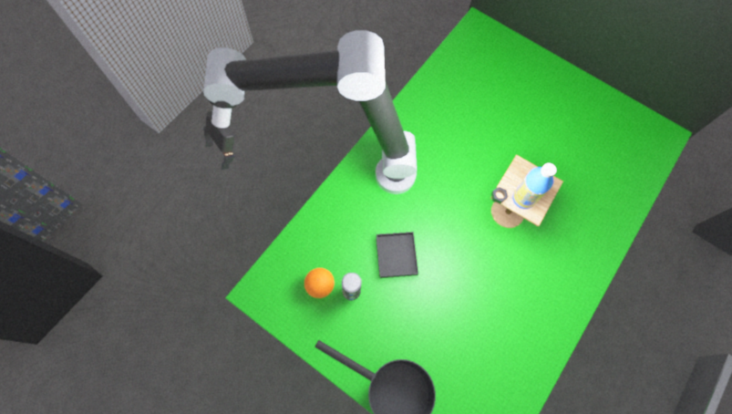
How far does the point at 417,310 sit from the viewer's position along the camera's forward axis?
54.15 inches

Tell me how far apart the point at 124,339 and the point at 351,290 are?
1506 mm

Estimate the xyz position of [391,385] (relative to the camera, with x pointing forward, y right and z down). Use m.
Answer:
(1.298, 0.070, 0.483)

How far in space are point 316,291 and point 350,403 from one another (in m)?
1.059

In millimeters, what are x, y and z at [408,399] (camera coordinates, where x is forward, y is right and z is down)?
(1286, 116, 517)

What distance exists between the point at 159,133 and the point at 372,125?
184.9 cm

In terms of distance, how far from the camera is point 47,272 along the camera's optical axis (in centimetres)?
198.8

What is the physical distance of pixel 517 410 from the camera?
1285mm

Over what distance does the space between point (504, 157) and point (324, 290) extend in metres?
0.727

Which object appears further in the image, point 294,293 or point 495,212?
point 495,212

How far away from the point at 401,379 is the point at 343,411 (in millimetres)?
970

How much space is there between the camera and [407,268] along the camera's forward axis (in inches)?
55.75

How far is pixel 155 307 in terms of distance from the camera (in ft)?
7.510

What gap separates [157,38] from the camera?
2221 millimetres

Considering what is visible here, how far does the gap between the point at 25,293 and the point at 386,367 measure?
5.125ft

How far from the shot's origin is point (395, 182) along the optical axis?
1.480 meters

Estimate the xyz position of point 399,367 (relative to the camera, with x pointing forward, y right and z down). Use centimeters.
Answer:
(131.4, 9.3, 44.1)

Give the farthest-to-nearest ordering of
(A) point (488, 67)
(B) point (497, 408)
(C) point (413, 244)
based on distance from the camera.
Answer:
1. (A) point (488, 67)
2. (C) point (413, 244)
3. (B) point (497, 408)

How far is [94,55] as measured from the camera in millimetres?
2086

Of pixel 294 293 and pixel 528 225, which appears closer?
pixel 294 293

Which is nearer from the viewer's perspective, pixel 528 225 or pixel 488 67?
pixel 528 225

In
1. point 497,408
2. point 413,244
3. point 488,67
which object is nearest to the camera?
point 497,408

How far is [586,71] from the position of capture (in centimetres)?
168.5
